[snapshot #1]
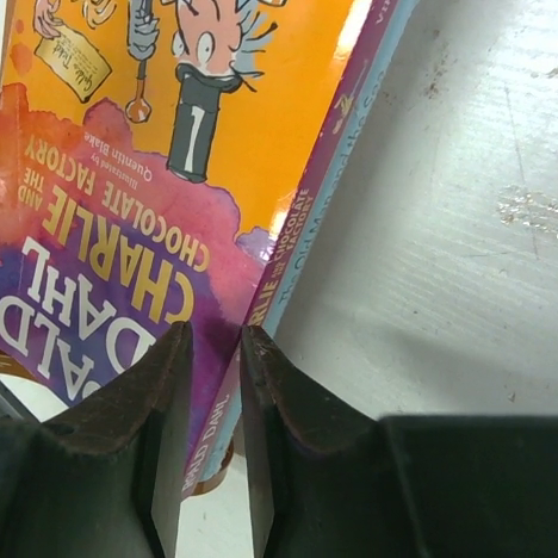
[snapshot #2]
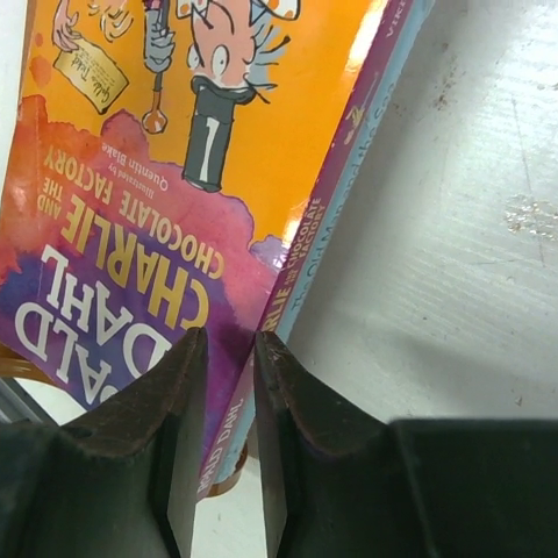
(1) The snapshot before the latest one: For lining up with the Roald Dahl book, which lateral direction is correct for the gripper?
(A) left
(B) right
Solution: A
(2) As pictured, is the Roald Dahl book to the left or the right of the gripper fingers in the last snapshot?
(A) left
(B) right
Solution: A
